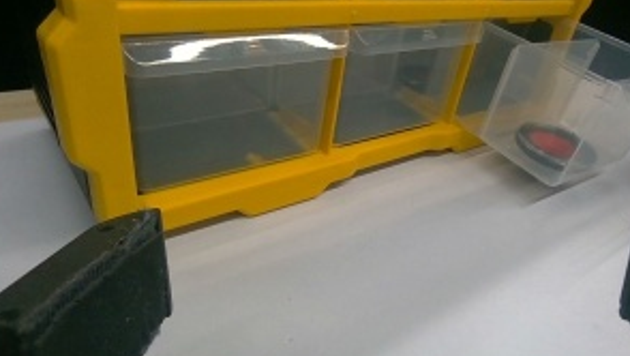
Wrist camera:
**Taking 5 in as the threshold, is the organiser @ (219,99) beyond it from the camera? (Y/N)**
Y

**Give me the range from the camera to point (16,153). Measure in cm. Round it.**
31

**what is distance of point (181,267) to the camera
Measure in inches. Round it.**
10

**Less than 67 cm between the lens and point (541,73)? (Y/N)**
Y

